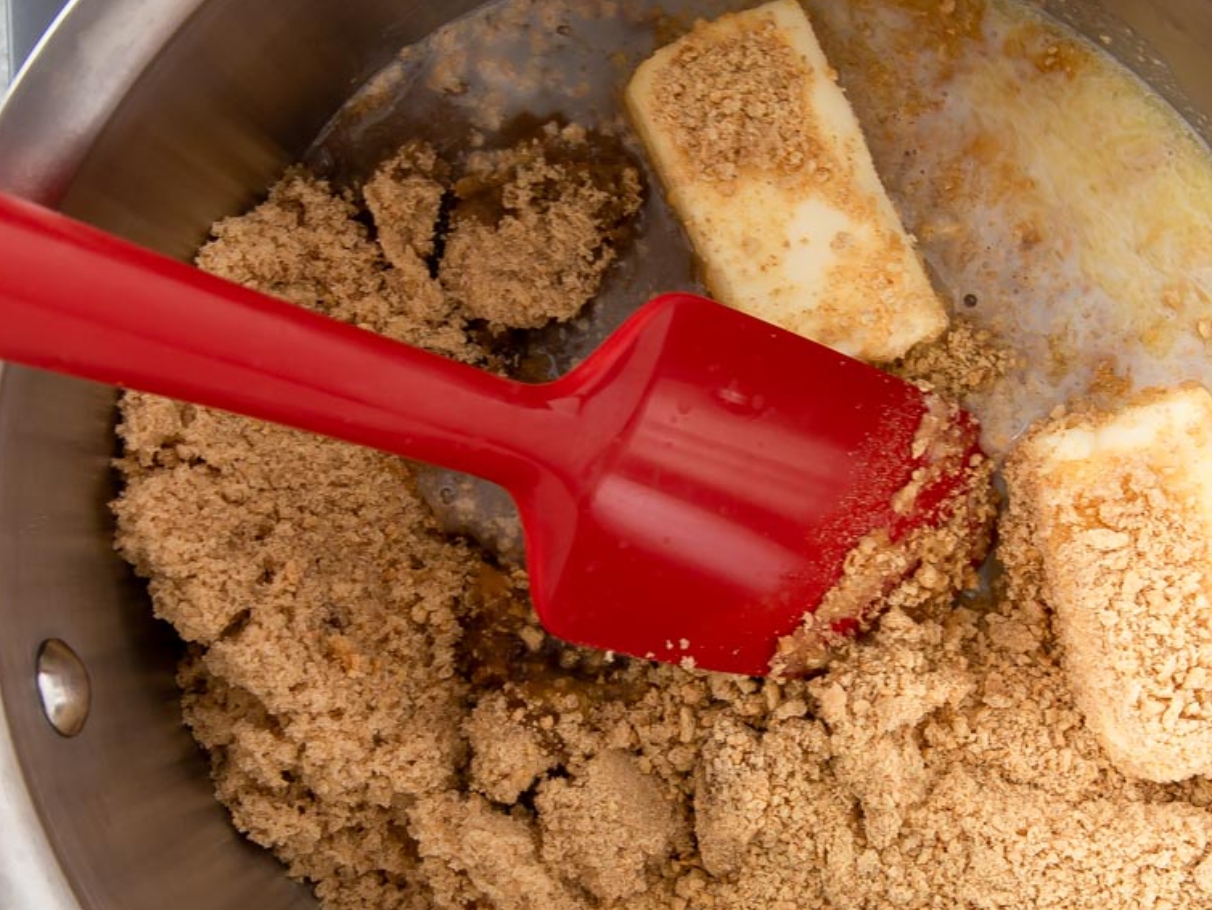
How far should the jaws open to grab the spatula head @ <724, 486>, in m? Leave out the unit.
0.056
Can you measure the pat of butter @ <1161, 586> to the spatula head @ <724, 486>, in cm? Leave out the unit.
7.1
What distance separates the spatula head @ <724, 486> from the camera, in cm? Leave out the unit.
37.4
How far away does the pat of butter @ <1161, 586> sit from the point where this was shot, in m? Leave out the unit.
0.378
